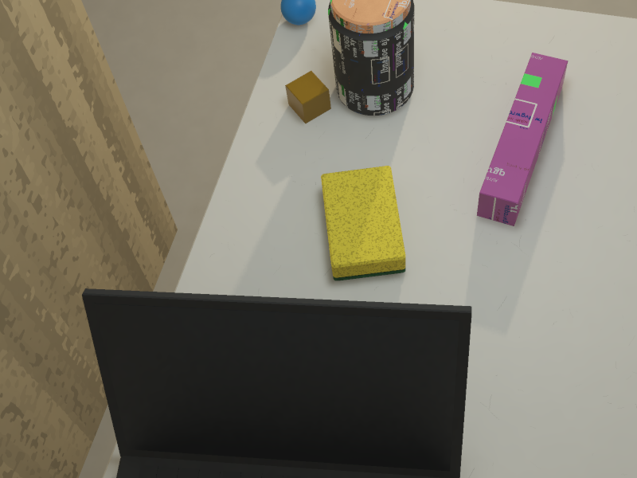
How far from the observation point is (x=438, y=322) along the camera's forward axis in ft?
2.286

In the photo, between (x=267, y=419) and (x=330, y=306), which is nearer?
(x=330, y=306)

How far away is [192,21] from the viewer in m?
2.157

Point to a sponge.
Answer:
(363, 223)

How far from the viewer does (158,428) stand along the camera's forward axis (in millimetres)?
804

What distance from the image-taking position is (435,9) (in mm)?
1094

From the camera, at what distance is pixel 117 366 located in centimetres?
76.6

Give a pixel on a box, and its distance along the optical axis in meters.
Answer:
[521, 139], 0.933 meters

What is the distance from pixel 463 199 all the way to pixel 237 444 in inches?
13.71

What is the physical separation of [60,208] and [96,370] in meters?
0.362

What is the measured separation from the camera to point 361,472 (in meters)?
0.805

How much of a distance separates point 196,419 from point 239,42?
145.5 centimetres

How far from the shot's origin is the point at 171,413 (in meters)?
0.791

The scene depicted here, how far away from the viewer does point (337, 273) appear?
35.58 inches

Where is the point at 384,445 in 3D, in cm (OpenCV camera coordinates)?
(5.6, 17.6, 78.2)

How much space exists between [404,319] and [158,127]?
4.600 ft

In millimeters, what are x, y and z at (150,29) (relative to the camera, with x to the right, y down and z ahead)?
(-395, -492, 2156)

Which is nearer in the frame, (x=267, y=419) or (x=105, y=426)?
(x=267, y=419)

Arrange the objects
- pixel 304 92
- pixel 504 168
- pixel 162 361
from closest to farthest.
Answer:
pixel 162 361 → pixel 504 168 → pixel 304 92
